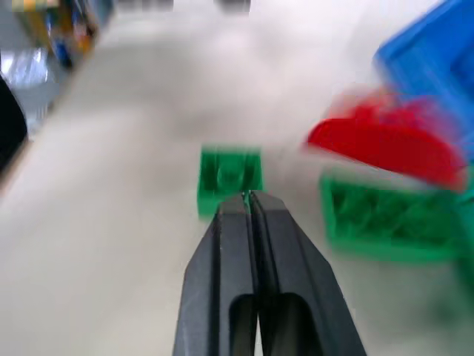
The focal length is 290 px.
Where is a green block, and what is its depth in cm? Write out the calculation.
Position in the image: (229, 172)
Opposite edges: (198, 182), (262, 182)
Size in the image = 262 − 198 = 64 px
Real size ≈ 3.1 cm
Depth = focal length × real size / size in the image = 290 × 3.1 / 64 = 14.0 cm
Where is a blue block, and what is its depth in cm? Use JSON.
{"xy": [426, 59], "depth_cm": 16.9}
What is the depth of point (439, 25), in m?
0.182
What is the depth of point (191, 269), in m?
0.067
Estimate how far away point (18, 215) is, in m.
0.151
